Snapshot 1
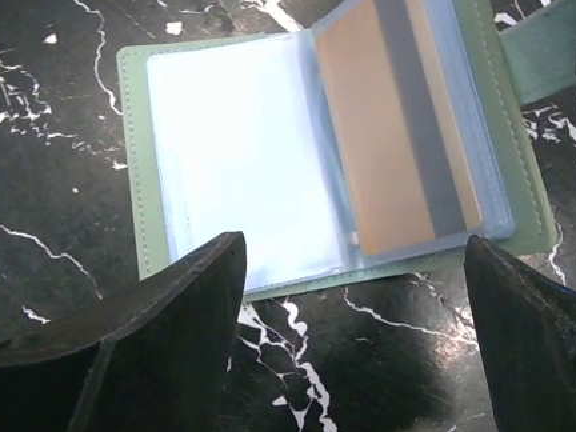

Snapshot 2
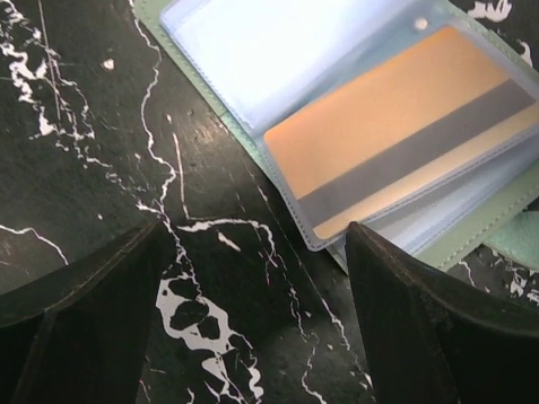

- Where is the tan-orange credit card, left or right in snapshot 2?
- right
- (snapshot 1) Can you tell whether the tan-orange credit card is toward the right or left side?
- right
